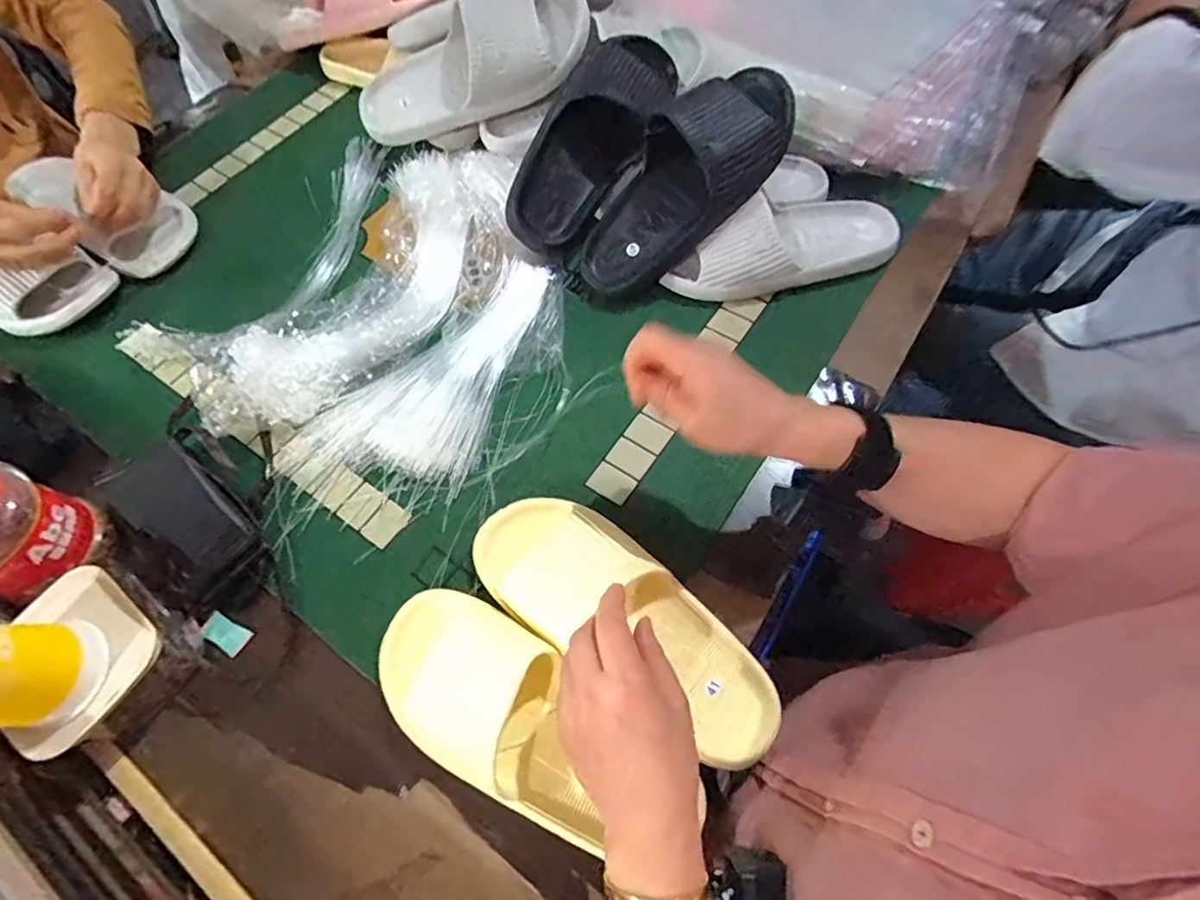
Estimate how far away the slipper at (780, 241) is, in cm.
61.3
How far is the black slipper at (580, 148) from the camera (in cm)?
62.0
